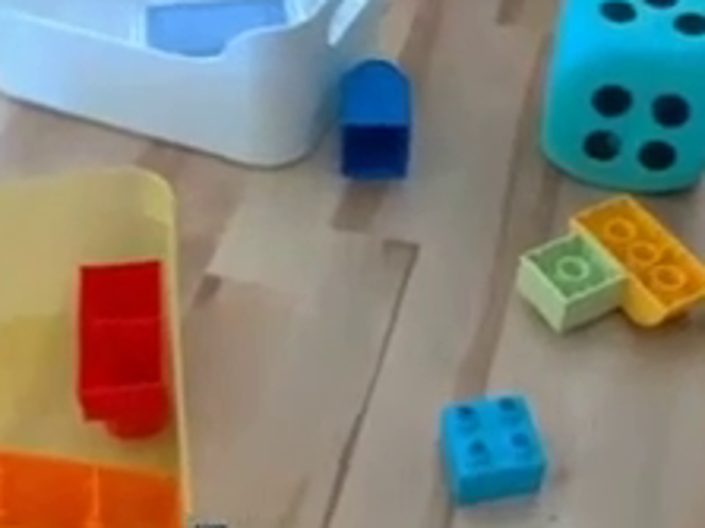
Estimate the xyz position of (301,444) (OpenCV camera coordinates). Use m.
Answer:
(-0.019, 0.070, 0.393)

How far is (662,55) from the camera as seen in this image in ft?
1.456

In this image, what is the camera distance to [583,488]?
1.241ft

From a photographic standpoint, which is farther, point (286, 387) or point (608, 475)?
point (286, 387)

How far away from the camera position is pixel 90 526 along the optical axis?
332 millimetres

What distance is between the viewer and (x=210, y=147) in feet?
1.678

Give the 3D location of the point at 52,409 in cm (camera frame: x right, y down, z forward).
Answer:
(-11.8, 5.8, 40.4)

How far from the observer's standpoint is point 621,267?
0.434 m

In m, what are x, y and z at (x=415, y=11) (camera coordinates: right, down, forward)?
(0.037, -0.143, 0.607)

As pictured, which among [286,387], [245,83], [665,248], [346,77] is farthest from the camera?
[346,77]

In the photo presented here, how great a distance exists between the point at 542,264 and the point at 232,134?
16.2cm

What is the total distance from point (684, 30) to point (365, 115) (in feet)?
0.479

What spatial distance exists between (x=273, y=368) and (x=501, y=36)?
26.6 cm

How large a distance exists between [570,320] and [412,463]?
94 millimetres

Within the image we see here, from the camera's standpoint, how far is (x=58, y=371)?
0.417m

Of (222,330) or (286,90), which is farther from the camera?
(286,90)

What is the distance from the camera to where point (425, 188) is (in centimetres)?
49.8

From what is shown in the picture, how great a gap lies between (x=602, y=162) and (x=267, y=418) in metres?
0.205

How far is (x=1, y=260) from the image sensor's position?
0.420 m

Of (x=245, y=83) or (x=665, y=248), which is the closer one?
(x=665, y=248)

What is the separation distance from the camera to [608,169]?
19.27 inches

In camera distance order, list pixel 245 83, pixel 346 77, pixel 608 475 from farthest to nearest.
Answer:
pixel 346 77 > pixel 245 83 > pixel 608 475

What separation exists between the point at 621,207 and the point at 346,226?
4.90 inches
